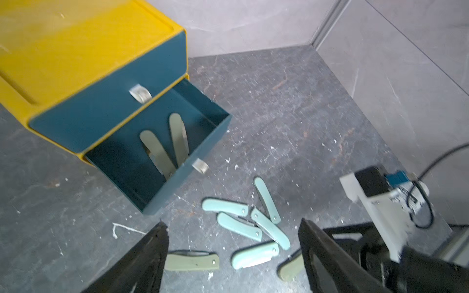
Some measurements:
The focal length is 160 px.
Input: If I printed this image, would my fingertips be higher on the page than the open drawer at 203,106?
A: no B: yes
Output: A
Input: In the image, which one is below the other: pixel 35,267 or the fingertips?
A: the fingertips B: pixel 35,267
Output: B
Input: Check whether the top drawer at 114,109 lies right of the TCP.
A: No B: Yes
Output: A
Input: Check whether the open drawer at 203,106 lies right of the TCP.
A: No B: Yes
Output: A
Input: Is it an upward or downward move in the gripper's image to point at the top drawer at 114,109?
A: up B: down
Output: A
